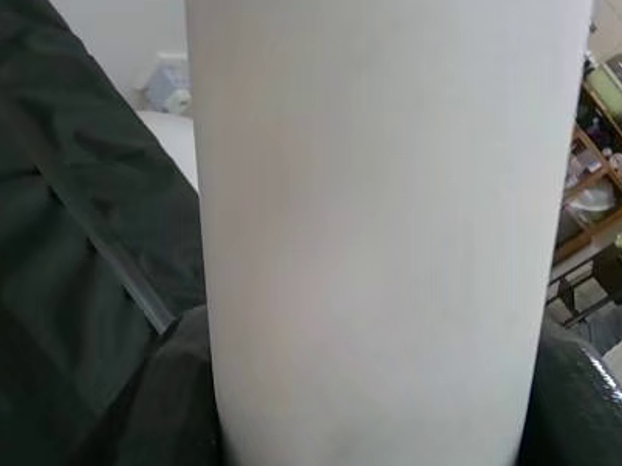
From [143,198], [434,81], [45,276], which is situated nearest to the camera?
[434,81]

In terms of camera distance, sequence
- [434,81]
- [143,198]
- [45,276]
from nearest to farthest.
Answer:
[434,81]
[45,276]
[143,198]

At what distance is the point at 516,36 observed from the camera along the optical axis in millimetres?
55

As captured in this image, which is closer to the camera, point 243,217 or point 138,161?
point 243,217

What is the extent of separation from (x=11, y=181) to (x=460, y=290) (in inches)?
12.11

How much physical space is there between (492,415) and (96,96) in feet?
1.300

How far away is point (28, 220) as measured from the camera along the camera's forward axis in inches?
12.09

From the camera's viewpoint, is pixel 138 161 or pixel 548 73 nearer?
pixel 548 73

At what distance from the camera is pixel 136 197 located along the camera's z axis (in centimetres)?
37.4

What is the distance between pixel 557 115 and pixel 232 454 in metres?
0.046

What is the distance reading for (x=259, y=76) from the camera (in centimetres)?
5.6

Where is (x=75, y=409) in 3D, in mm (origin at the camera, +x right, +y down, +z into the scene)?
(-100, 75, 259)

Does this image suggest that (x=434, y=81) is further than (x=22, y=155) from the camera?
No

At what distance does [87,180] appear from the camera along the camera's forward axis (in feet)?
1.162

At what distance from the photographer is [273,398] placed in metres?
0.059

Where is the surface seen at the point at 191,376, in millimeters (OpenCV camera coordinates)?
(-13, 15, 66)

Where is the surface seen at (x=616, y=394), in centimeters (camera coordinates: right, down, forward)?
(3.1, 1.6, 6.4)

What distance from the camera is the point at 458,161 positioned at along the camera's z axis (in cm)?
5.5

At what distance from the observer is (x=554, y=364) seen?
67 mm

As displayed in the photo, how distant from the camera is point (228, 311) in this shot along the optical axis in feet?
0.201

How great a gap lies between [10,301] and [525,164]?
0.865ft
